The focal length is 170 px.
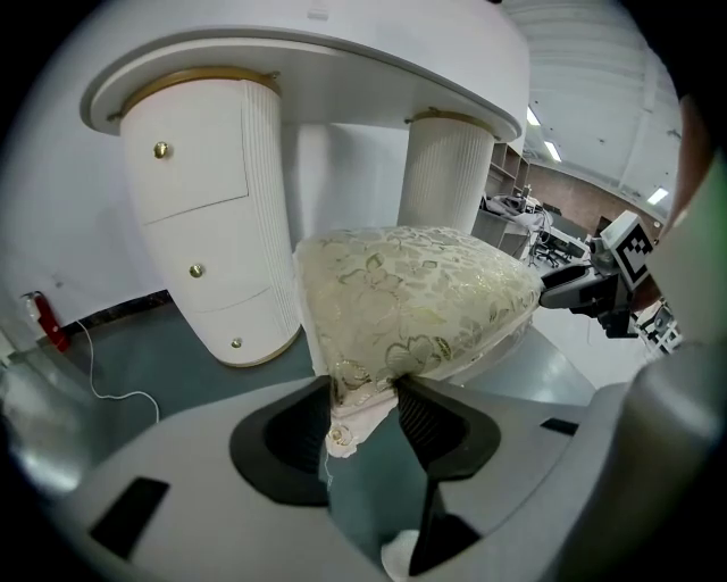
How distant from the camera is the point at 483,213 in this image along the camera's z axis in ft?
3.16

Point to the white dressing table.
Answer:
[308, 68]

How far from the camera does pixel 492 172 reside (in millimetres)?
1083

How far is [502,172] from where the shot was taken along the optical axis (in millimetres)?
1091

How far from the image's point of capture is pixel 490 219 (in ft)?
3.10

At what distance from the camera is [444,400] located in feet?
0.22
